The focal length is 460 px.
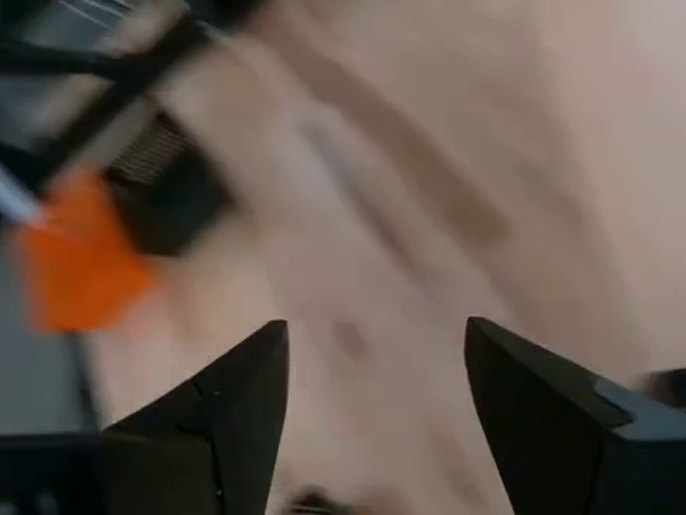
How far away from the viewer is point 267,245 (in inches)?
17.38

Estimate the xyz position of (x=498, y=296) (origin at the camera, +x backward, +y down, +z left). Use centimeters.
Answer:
(-34.0, 2.9, -11.4)

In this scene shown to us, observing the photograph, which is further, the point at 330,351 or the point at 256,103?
the point at 256,103

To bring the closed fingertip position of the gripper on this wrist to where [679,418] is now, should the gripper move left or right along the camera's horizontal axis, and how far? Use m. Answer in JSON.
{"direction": "right", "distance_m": 0.036}

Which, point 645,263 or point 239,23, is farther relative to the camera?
point 239,23

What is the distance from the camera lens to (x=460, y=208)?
0.376 metres

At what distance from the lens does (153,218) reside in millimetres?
496

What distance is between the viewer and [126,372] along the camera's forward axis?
1.508 ft

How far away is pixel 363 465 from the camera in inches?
13.27

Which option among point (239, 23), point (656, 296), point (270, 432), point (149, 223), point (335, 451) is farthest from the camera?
point (239, 23)

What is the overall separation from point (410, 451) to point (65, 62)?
1.869ft

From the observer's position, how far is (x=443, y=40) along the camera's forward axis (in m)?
0.440

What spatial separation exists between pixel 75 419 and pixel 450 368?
388 mm

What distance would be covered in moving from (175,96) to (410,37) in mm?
311

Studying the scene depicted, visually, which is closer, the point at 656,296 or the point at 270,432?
the point at 270,432

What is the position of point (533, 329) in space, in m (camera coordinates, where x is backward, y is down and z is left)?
(-0.323, 0.050, -0.133)

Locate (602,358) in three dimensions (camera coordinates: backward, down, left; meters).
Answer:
(-0.301, 0.066, -0.169)

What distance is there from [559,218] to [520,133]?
3.18 inches

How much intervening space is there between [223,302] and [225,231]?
0.077m

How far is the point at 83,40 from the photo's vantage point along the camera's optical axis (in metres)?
0.729

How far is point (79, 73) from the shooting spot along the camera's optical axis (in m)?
0.552

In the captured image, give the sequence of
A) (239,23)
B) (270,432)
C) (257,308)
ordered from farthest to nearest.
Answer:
(239,23) → (257,308) → (270,432)

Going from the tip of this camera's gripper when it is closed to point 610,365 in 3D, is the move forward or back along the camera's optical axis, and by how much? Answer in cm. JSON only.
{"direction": "forward", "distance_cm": 18.9}

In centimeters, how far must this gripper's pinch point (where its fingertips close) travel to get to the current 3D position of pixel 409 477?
25.5

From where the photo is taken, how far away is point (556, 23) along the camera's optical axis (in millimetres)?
397

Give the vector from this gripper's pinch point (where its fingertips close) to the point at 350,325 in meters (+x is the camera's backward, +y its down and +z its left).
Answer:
(-0.269, 0.037, 0.003)
